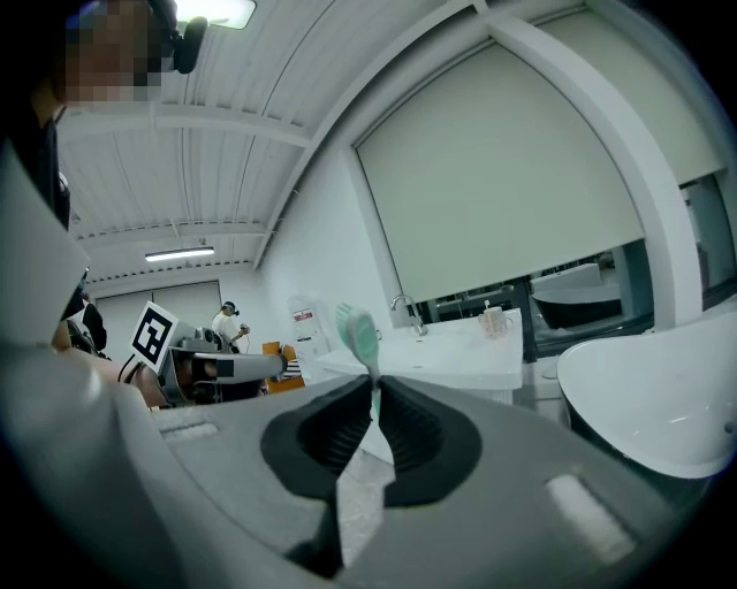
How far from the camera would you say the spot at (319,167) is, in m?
1.650 m
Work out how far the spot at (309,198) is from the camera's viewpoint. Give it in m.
1.870 m
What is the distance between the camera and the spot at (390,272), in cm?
135.1 cm
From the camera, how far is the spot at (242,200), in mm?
2056 mm
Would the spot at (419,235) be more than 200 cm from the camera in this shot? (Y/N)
N
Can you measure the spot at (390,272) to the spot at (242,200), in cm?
247.1 cm
